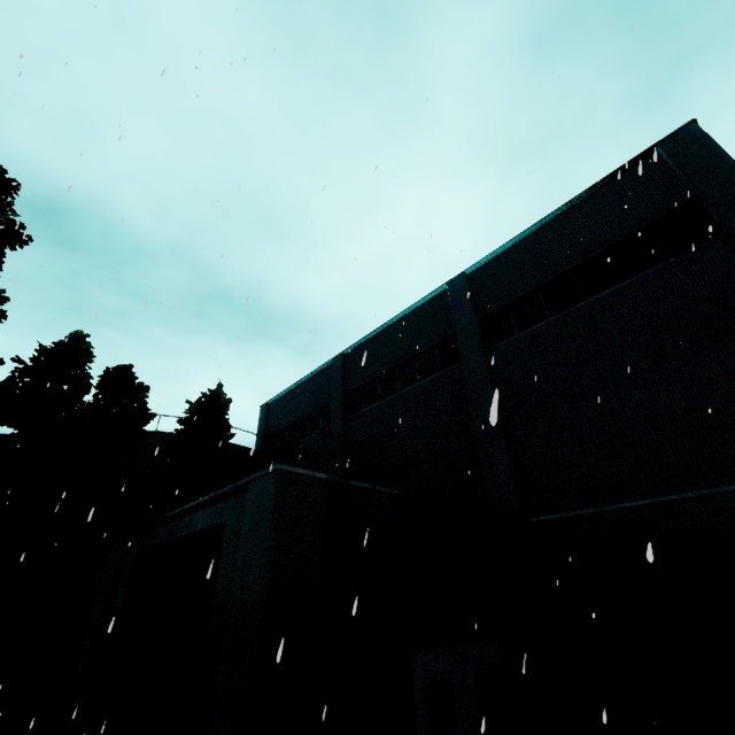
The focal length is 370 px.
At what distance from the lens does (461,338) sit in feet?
47.6

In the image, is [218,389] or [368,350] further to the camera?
[368,350]

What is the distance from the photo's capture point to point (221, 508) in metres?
7.04

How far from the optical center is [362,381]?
1858 centimetres

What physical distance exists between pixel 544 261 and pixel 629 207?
2783 mm

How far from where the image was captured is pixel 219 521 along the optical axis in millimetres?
6863

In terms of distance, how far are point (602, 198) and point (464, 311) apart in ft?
19.2

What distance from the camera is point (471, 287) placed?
50.4ft

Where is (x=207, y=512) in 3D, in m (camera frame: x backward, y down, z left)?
(-7.42, 2.93, 3.23)

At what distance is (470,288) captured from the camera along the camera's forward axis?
1525 centimetres

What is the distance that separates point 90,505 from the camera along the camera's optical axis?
40.2 feet

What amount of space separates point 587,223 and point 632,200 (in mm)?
1307

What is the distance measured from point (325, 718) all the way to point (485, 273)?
14.3 m

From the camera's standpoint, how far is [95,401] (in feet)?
49.1

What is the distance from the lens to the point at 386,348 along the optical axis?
18.1 m

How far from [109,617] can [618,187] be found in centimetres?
1959

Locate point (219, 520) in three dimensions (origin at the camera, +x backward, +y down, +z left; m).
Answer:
(-6.88, 2.87, 2.76)

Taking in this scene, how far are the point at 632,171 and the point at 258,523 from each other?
1492 centimetres

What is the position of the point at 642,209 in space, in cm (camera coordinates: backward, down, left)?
(-1128, -485, -844)
